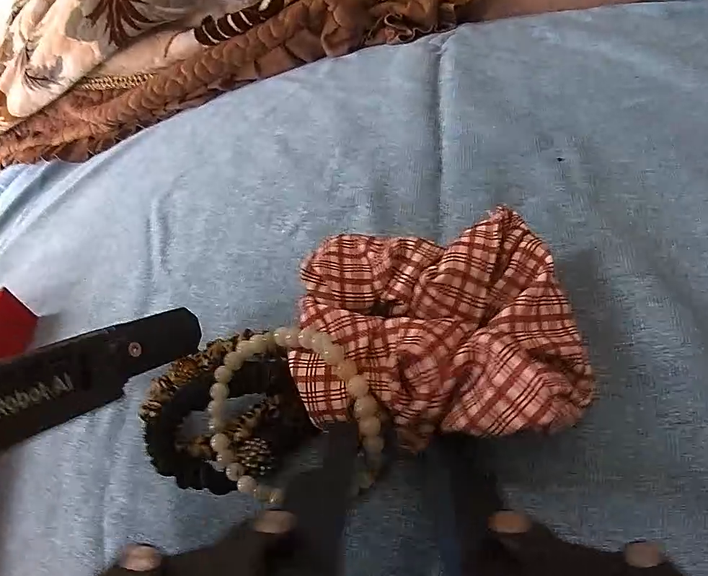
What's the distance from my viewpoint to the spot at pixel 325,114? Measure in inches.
around 10.3 inches
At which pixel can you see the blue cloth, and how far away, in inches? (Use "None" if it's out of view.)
680,328, 4.3 inches
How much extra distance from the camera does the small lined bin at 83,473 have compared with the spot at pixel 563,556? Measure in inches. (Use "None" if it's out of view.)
None
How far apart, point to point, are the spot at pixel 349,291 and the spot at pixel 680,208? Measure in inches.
around 5.1 inches
